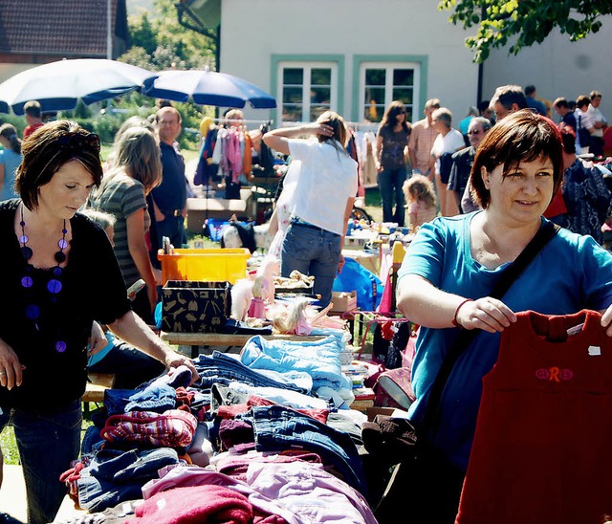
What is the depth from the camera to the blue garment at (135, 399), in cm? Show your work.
Opposite edges: (103, 401), (176, 396)
Physical span across the line of sight ≈ 26.9 cm
Apparent span = √((176 − 103)² + (401 − 396)²) = 73 px
Focal length ≈ 890 px
Depth = focal length × physical span ÷ apparent span = 890 × 26.9 ÷ 73 = 328.0 cm
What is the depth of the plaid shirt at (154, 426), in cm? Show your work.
Opposite edges: (102, 428), (196, 428)
Physical span across the line of sight ≈ 31.9 cm
Apparent span = 196 − 102 = 94 px
Depth = focal length × physical span ÷ apparent span = 890 × 31.9 ÷ 94 = 302.0 cm
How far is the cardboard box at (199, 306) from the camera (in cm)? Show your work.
Opposite edges: (160, 302), (231, 302)
Physical span across the line of sight ≈ 39.8 cm
Apparent span = 231 − 160 = 71 px
Depth = focal length × physical span ÷ apparent span = 890 × 39.8 ÷ 71 = 498.9 cm
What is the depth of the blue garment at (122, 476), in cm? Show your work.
Opposite edges: (77, 482), (179, 461)
Physical span across the line of sight ≈ 32.8 cm
Apparent span = √((179 − 77)² + (482 − 461)²) = 104 px
Depth = focal length × physical span ÷ apparent span = 890 × 32.8 ÷ 104 = 280.7 cm
